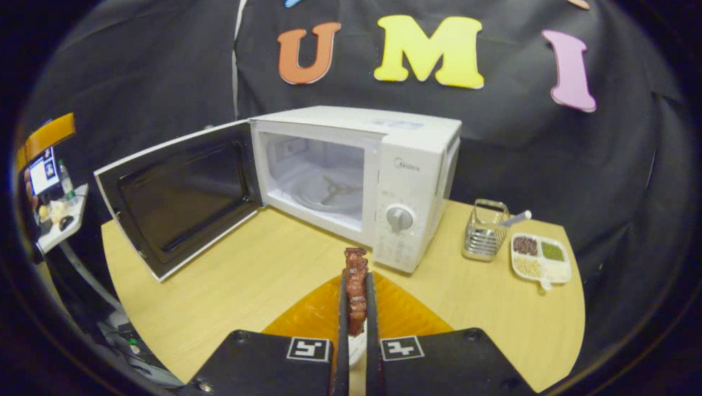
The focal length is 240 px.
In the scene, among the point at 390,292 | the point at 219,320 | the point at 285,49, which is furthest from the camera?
the point at 285,49

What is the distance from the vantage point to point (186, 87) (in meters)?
0.772

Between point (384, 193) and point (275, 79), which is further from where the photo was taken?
point (275, 79)

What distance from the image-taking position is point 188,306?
27.4 cm

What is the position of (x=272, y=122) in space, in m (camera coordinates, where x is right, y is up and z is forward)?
(-0.160, 0.174, 0.428)

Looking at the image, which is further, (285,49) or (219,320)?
(285,49)

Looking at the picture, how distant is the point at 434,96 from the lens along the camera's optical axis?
0.612 metres

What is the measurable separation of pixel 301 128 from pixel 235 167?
0.202 m

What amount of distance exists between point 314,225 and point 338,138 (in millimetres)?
246

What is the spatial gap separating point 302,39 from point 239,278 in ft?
2.972

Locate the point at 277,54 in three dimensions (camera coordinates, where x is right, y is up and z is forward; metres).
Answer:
(-0.298, 0.650, 0.720)

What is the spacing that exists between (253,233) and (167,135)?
848mm

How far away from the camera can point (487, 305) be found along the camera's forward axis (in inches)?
11.68

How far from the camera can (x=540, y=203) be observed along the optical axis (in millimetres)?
556

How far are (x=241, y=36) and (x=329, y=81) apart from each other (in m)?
0.534

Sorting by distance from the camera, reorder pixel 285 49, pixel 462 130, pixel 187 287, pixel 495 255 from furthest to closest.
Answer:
1. pixel 285 49
2. pixel 462 130
3. pixel 495 255
4. pixel 187 287

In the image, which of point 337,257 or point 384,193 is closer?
point 384,193

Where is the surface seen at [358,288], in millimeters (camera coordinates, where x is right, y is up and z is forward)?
(5, -60, 126)

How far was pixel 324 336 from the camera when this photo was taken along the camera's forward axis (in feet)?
0.265

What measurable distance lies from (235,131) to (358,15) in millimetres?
652

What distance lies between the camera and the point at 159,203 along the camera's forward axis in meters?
0.308

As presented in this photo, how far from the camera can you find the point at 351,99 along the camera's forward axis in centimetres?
73.5

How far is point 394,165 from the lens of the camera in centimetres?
29.5
